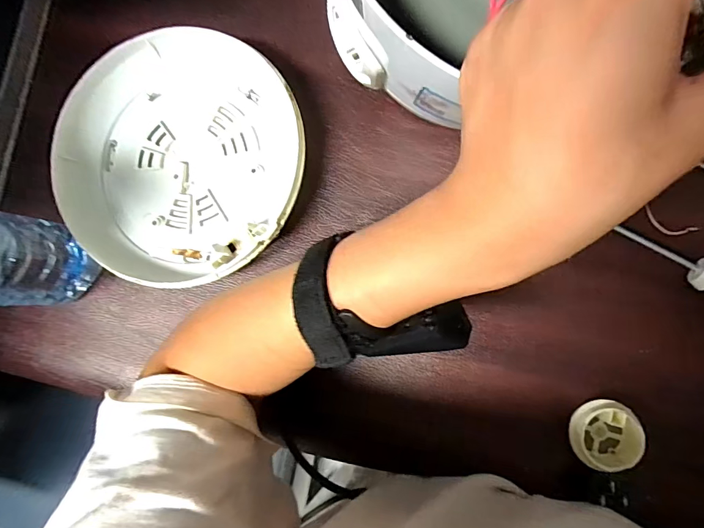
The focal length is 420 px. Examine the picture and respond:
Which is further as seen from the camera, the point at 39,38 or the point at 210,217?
the point at 39,38

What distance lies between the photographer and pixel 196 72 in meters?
0.374

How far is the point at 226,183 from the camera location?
0.353 m

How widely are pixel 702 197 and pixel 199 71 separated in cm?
41.4

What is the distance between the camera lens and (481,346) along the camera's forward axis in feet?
1.071

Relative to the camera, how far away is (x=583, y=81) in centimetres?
11.9

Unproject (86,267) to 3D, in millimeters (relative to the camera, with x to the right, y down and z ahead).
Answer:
(-229, 3, 370)

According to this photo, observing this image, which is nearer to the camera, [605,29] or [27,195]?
[605,29]

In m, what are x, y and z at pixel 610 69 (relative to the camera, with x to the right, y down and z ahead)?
(0.071, -0.054, 0.115)

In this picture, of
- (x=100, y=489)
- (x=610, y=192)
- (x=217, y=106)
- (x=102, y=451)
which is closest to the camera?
(x=610, y=192)

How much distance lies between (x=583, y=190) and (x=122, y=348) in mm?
372

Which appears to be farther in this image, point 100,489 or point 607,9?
point 100,489

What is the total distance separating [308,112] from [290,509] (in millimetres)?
302

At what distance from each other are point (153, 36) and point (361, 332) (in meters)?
0.315

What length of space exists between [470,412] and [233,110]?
31.0cm

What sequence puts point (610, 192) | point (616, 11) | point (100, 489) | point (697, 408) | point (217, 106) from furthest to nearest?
1. point (217, 106)
2. point (697, 408)
3. point (100, 489)
4. point (610, 192)
5. point (616, 11)

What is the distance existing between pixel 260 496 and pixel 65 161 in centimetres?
30.4

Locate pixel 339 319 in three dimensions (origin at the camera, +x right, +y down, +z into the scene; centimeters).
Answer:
(-0.6, 2.6, 20.2)

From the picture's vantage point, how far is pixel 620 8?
109mm

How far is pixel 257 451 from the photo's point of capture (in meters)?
0.266

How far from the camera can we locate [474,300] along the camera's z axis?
0.328 meters

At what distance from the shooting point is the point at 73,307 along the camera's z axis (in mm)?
373

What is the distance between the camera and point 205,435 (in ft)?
0.742
